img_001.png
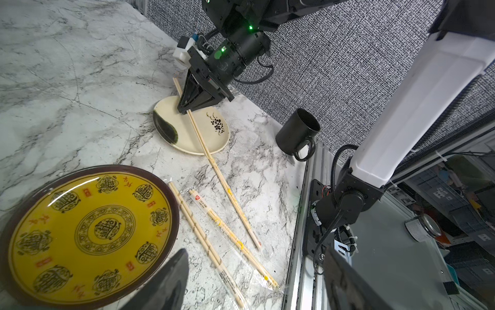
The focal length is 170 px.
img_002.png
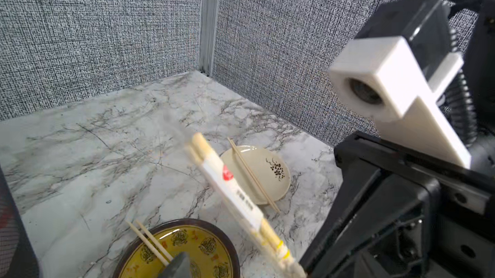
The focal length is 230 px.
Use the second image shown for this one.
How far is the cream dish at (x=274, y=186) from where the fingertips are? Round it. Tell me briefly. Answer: The gap between the jaw tips and the cream dish at (x=274, y=186) is about 36 cm.
